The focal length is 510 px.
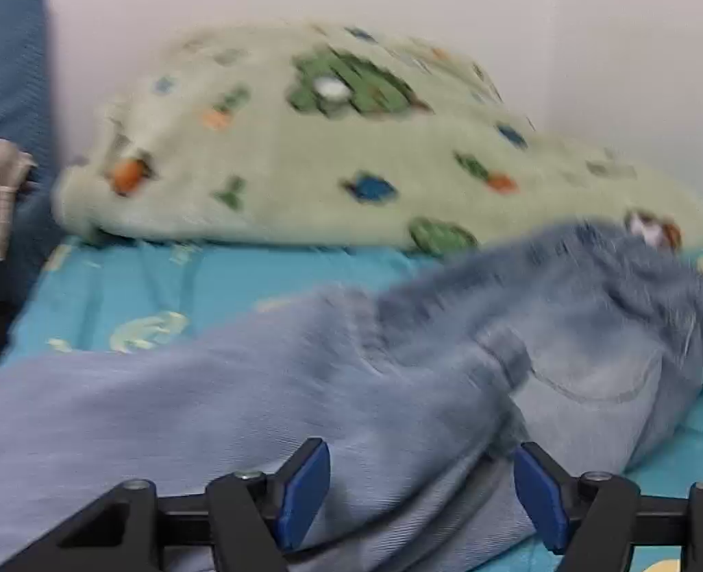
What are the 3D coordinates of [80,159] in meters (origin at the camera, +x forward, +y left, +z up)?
(0.556, 0.338, 0.160)

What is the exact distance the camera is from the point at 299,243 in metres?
0.55

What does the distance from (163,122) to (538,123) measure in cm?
99.3

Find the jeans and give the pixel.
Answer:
[343,370]

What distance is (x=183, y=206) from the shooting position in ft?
1.80

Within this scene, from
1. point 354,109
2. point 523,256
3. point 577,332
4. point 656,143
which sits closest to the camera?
point 577,332

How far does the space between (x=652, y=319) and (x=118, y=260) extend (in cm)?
54.7

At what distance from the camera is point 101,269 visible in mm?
523

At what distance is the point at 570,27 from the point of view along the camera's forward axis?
1058 mm

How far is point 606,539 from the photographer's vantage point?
68 mm

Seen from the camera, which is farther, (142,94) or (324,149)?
(142,94)

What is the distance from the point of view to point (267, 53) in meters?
0.68

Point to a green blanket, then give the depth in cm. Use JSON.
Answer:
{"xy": [302, 151], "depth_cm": 57.9}

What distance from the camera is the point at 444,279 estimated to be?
0.41 meters

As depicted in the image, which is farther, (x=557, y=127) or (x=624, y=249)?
(x=557, y=127)

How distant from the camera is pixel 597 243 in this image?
0.47 meters

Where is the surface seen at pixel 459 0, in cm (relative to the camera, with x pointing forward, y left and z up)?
(106.4, -23.1, 68.5)

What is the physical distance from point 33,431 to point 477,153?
1.873 feet

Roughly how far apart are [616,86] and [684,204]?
503 mm
